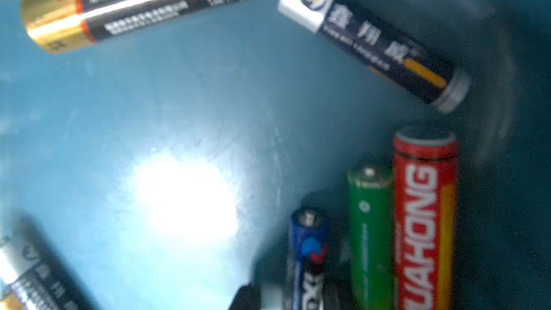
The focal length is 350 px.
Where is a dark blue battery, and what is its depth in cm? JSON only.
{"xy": [302, 275], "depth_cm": 8.7}
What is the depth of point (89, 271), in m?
0.101
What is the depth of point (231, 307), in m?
0.082
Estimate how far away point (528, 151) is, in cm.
7.0
